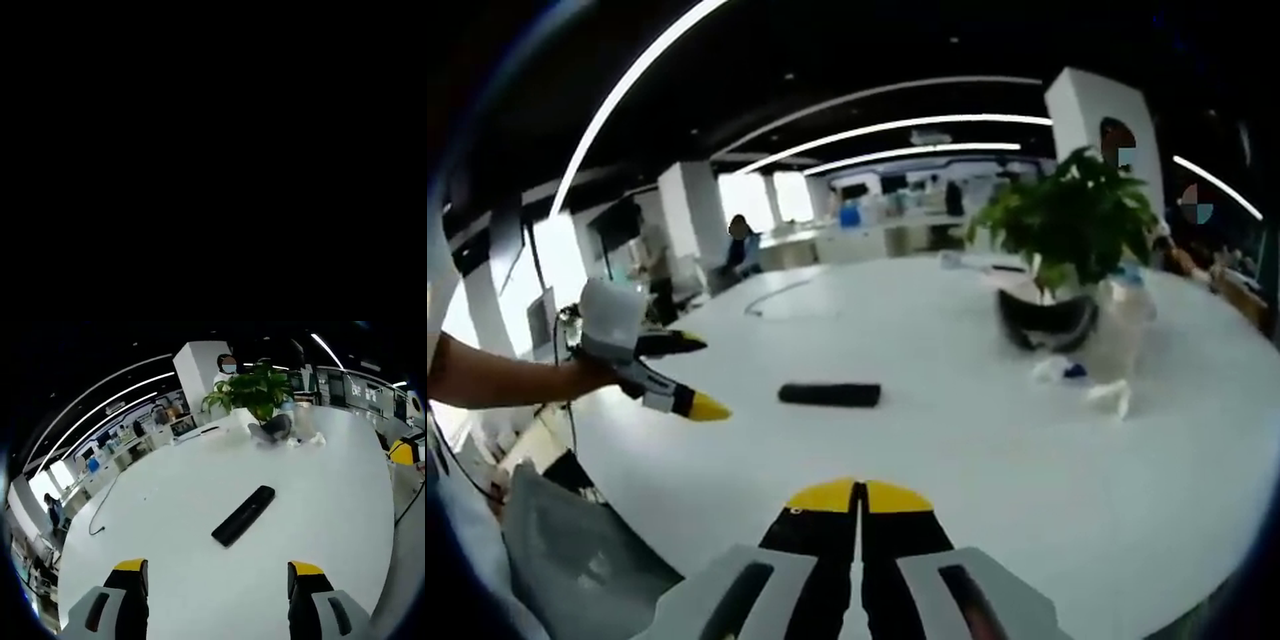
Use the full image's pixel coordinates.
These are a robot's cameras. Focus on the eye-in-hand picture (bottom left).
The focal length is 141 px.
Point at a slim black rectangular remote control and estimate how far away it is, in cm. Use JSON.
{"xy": [244, 515], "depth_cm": 24.6}
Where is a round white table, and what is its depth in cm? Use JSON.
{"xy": [332, 514], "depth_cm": 19.3}
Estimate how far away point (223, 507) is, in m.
0.290
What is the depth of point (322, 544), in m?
0.165
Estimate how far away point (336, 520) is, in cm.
18.1
